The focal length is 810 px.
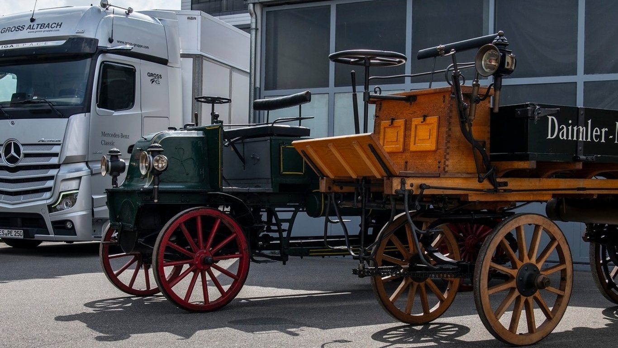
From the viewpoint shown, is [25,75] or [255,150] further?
[25,75]

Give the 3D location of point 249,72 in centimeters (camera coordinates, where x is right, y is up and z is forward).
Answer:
(-106, 180, 1435)

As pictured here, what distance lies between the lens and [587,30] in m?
11.4

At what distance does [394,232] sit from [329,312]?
2.98ft

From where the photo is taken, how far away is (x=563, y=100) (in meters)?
11.5

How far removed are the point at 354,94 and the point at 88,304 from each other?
324 centimetres

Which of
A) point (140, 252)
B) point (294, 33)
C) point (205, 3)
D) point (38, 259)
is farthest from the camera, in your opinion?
point (205, 3)

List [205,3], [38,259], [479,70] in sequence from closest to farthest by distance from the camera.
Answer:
[479,70] → [38,259] → [205,3]

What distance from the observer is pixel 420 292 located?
6.52 m

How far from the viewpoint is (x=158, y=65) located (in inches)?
488

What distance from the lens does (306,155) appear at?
241 inches

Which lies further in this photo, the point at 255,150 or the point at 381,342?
the point at 255,150

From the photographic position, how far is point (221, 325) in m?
6.29

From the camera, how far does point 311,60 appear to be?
44.1ft

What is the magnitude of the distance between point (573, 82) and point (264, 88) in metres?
5.04

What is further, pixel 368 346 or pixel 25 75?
pixel 25 75

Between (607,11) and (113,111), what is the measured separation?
7.09 m

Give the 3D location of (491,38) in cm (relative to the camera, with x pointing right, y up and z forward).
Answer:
(130, 96, 575)

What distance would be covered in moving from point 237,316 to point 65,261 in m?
5.09

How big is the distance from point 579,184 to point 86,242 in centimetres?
1049

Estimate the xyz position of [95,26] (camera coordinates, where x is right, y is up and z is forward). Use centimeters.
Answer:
(-303, 208, 1147)

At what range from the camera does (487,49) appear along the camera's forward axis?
5.46 meters

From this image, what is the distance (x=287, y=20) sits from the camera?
44.4 feet
